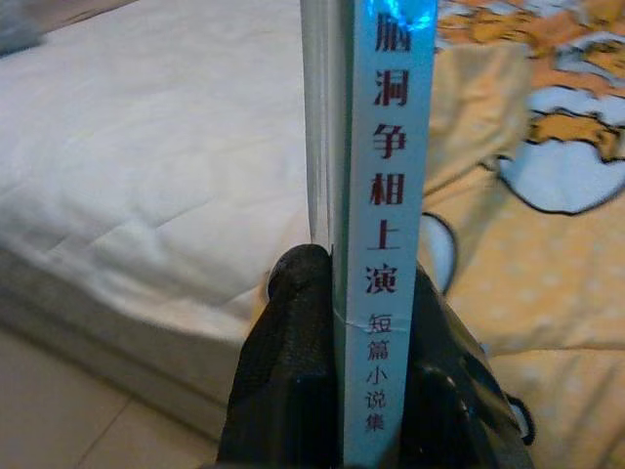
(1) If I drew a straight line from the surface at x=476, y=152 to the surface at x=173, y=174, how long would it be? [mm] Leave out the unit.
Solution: 343
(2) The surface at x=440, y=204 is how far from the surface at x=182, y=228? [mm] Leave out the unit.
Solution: 270
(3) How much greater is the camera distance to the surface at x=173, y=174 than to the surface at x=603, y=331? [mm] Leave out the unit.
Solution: 198
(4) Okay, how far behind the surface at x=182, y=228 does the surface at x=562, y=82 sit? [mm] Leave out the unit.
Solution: 101
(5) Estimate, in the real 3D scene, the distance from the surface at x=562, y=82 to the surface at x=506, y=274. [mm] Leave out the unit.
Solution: 363
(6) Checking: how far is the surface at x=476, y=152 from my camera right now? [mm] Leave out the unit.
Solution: 368
